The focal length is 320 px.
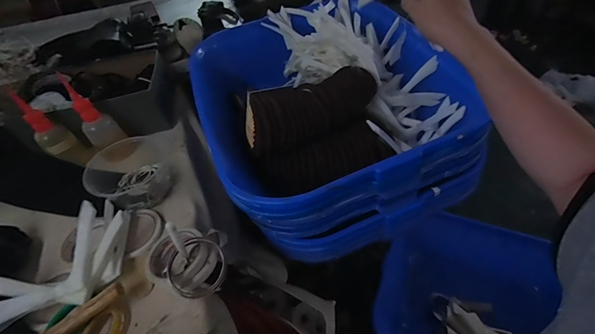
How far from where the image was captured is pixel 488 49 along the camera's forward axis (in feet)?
1.17

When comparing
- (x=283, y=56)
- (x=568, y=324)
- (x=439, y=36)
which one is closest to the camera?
(x=568, y=324)

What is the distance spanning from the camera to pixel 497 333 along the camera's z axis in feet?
2.94

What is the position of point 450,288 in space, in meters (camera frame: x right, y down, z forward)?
(0.515, 0.406, 1.046)

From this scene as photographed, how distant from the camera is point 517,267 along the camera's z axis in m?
0.99

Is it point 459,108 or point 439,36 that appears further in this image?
point 459,108

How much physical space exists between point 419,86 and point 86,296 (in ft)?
2.37

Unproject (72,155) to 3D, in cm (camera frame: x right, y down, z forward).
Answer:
(-45.7, -2.4, 70.1)

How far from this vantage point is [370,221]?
578 mm

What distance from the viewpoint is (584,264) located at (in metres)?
0.26

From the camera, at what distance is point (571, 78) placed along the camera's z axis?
1595 mm

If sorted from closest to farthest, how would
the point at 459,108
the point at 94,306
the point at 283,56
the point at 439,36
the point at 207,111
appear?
the point at 439,36, the point at 94,306, the point at 459,108, the point at 207,111, the point at 283,56

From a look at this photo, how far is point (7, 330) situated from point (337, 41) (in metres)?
0.73

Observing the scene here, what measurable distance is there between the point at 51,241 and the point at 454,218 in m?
1.07

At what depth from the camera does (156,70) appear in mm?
763

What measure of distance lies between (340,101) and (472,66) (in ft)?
0.94

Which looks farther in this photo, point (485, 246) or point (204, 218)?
point (485, 246)

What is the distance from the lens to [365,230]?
588 mm

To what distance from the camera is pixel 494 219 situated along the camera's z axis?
1227 millimetres

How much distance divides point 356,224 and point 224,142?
0.29 meters

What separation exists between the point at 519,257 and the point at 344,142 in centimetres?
80.7

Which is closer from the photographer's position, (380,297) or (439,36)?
(439,36)

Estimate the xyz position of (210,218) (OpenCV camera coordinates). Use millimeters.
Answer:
(-158, 95, 614)
